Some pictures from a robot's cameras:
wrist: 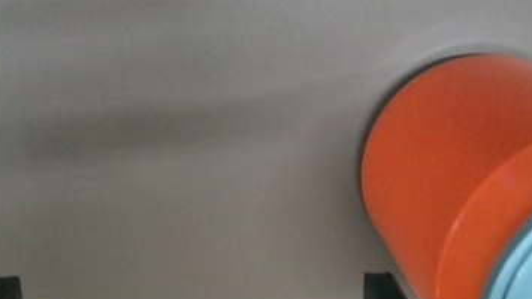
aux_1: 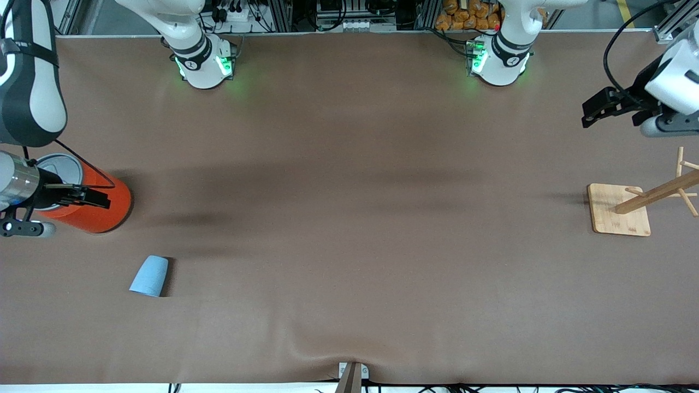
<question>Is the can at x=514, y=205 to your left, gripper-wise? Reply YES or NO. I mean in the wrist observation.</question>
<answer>NO.</answer>
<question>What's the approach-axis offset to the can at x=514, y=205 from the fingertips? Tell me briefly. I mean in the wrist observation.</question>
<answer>11 cm along the approach axis.</answer>
